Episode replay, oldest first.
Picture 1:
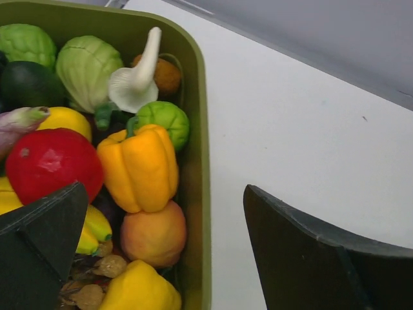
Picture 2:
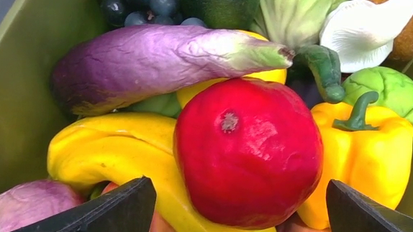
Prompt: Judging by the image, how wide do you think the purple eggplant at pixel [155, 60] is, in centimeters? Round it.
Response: Maybe 3 cm.

